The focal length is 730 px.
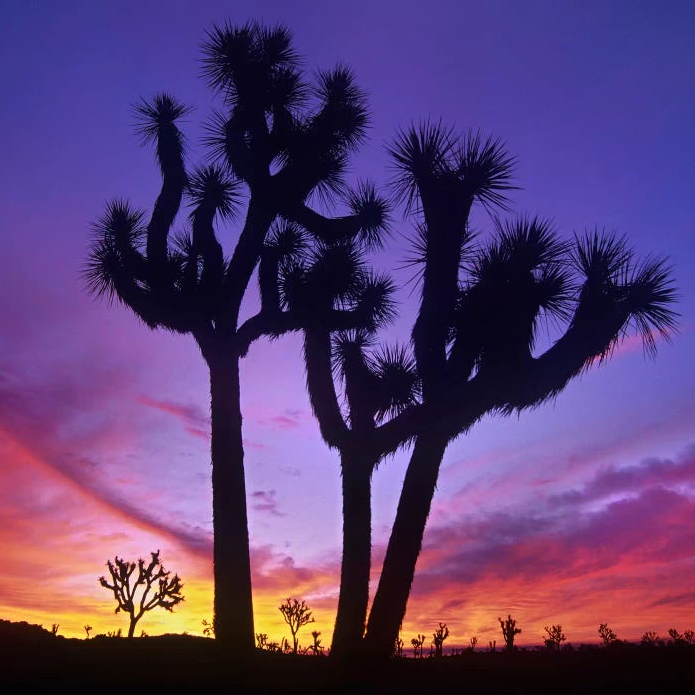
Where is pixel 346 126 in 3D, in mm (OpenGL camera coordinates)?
(-16, 3577, -11819)

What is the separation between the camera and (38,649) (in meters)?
9.91

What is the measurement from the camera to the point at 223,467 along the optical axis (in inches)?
418

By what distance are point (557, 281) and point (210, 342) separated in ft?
16.9

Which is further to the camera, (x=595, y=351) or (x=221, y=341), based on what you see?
(x=221, y=341)

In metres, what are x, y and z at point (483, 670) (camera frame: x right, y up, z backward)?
(1.59, -3.78, -8.45)

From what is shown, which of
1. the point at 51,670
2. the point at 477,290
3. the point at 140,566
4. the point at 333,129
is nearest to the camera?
the point at 51,670

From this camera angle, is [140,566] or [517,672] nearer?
[517,672]

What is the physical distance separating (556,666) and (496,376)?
11.4 ft

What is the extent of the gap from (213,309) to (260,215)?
5.42 feet

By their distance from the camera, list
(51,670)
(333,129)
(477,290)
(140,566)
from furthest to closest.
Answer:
1. (140,566)
2. (333,129)
3. (477,290)
4. (51,670)

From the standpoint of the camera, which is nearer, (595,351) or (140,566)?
(595,351)

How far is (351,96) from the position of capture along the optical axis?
40.4 ft

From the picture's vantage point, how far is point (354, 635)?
9602 mm

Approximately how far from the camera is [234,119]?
472 inches

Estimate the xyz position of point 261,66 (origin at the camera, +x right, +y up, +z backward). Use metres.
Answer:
(-1.40, 4.58, -11.91)

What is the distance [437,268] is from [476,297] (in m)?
0.63

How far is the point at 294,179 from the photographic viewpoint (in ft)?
37.0

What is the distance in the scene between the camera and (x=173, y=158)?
12386mm

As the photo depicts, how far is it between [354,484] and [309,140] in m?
5.34

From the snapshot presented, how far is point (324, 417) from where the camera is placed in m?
10.5

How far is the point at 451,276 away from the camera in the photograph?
9.39m

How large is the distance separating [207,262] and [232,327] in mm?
1147
